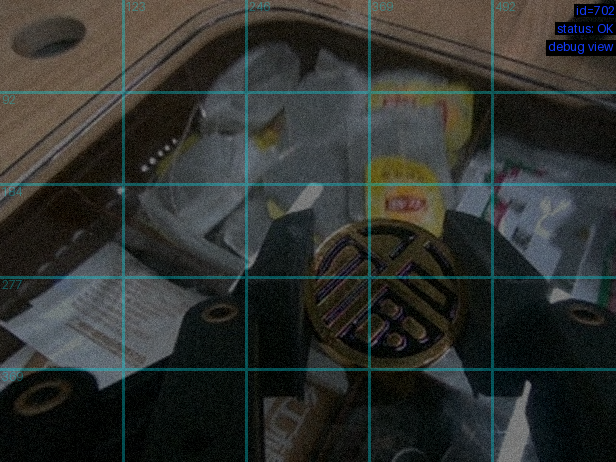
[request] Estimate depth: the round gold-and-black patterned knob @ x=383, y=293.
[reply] Roughly 8.7 centimeters.
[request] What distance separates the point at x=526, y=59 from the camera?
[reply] Roughly 27.7 centimeters.
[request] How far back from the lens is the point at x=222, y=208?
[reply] Roughly 15.5 centimeters.
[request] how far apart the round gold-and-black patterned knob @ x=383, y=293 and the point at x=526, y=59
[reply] Roughly 26.8 centimeters.
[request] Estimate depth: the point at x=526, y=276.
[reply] Roughly 7.2 centimeters.
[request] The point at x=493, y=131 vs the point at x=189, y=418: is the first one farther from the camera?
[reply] Yes.
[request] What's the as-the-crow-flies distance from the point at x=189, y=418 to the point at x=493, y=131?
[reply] Roughly 18.2 centimeters.
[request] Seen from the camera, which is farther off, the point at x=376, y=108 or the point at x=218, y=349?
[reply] The point at x=376, y=108.
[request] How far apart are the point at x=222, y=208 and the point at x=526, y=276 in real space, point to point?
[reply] Roughly 11.0 centimeters.
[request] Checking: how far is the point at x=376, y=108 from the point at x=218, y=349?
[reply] Roughly 12.9 centimeters.
